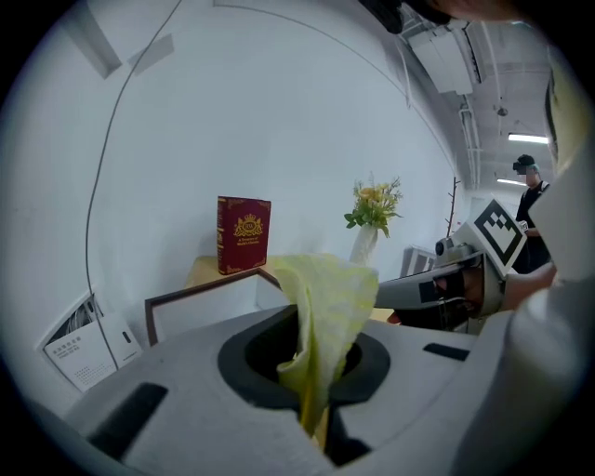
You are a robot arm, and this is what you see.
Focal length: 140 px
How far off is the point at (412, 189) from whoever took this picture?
Approx. 99.5 cm

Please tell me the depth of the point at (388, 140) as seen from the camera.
Approx. 74.9 cm

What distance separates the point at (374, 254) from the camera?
Approx. 38.2 cm

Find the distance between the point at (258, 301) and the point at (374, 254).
Approx. 33.7 cm

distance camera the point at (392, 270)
Approx. 110.3 cm

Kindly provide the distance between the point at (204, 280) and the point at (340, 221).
Approx. 63.4 cm

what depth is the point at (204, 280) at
Approx. 33.6 cm

